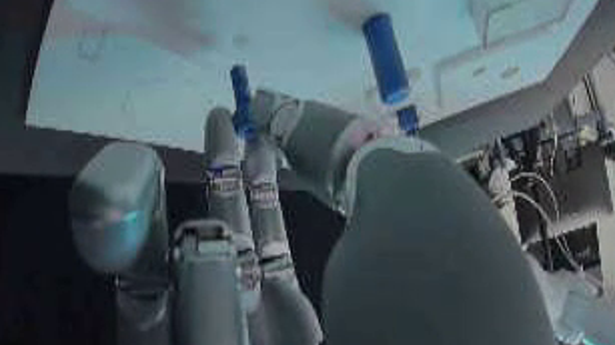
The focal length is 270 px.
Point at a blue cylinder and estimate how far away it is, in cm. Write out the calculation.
Location: (383, 49)
Opposite edges: (375, 15), (397, 102)
Span in pixels = √((397 - 375)² + (102 - 15)²) = 90 px
True span ≈ 4.1 cm
Distance from the camera = focal length · true span / span in pixels = 270 · 4.1 / 90 = 12.3 cm
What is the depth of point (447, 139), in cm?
48.3
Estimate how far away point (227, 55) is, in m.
0.135
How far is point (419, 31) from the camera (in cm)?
15.9
